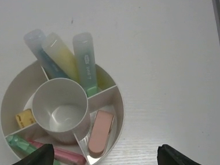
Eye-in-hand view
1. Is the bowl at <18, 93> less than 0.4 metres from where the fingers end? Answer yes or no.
Yes.
